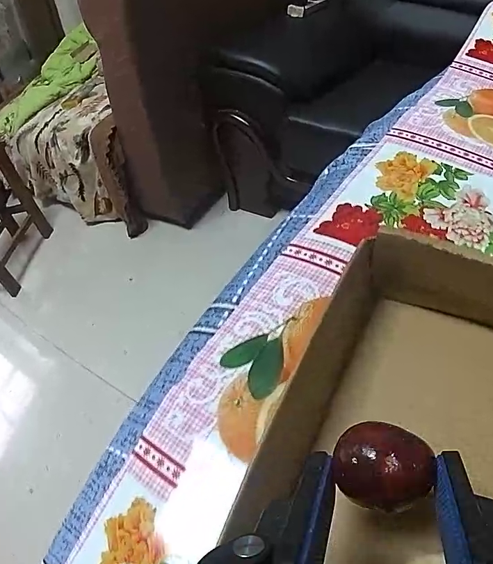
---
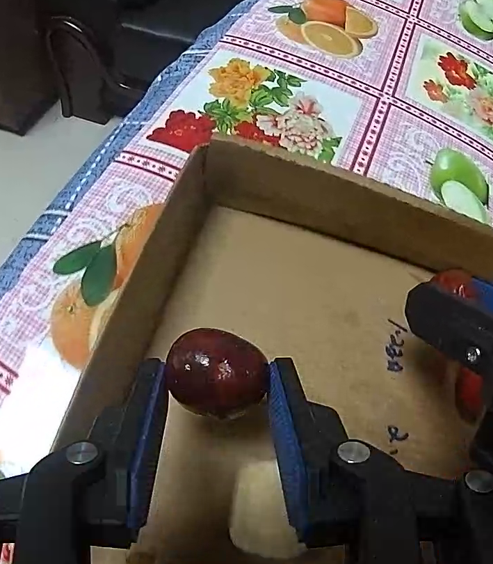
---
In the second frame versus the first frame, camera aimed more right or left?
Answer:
right
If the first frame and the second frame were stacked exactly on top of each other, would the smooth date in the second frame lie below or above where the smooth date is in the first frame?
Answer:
above
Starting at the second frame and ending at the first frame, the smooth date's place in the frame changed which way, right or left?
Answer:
right
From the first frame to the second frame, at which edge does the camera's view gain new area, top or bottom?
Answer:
bottom
